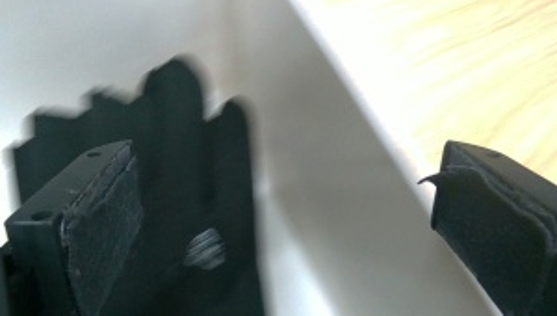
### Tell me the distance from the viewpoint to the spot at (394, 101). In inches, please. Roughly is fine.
around 12 inches

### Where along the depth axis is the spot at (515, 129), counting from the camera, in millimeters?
around 321 millimeters

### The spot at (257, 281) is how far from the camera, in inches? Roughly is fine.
around 9 inches

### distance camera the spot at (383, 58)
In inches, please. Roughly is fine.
around 13 inches

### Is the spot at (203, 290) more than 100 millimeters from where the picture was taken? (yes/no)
yes

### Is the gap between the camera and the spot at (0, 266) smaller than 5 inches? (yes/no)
yes

